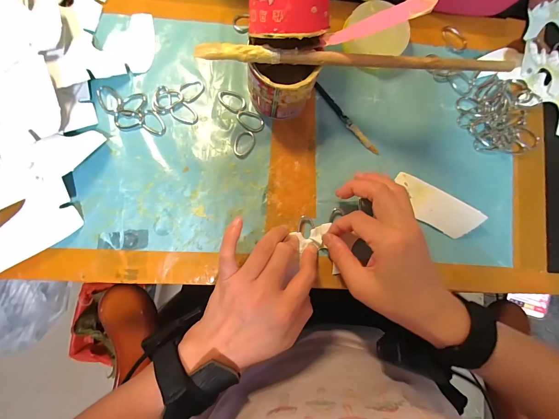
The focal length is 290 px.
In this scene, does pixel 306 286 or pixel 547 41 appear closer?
pixel 306 286

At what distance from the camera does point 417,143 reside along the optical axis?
1.045ft

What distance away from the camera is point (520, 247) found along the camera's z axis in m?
0.323

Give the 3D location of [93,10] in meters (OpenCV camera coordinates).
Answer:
(-0.188, -0.200, 0.288)

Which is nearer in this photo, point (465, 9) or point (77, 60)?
point (77, 60)

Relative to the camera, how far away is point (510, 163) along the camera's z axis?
32.7cm

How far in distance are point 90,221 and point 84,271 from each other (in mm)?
50

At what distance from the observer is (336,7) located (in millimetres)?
320

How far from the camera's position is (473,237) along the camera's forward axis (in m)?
0.315

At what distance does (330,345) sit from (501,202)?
261mm

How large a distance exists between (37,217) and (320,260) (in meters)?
0.275

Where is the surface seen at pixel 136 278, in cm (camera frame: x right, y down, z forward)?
(-14.4, 7.0, 28.7)

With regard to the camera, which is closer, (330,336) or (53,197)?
(53,197)

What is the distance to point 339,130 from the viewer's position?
0.311 m

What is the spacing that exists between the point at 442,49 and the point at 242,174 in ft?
0.889

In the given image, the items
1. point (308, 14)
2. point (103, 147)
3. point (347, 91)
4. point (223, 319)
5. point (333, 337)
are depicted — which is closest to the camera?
point (308, 14)

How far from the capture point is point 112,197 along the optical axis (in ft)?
0.935

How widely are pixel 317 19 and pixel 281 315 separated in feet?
0.772

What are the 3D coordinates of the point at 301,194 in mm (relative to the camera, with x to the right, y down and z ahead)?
(23, -16, 303)

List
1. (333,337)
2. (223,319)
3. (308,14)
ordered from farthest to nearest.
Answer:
1. (333,337)
2. (223,319)
3. (308,14)

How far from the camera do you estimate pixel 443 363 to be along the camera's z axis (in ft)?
0.821

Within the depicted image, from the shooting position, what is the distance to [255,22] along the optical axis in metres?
0.217

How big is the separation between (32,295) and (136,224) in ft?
2.853
